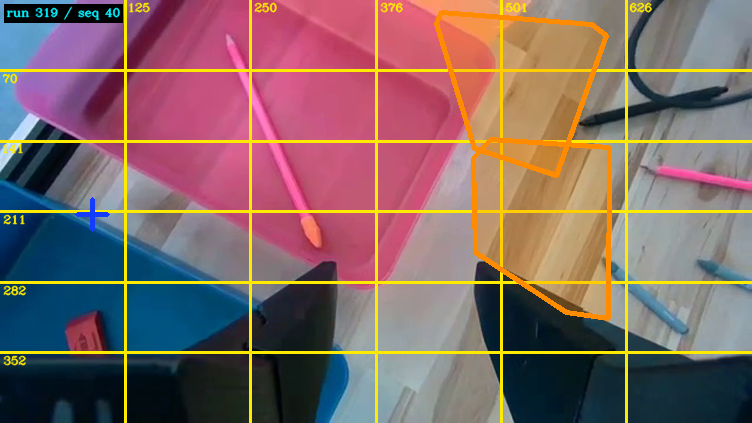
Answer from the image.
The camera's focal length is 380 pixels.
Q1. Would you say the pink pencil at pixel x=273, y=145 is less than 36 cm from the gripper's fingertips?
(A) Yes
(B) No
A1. A

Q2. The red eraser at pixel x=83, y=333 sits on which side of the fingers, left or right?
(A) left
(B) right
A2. A

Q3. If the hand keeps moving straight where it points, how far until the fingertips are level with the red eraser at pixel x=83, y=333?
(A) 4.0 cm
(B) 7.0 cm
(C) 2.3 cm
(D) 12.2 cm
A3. D

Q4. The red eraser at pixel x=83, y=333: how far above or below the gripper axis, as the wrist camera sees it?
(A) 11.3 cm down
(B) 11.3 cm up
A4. A

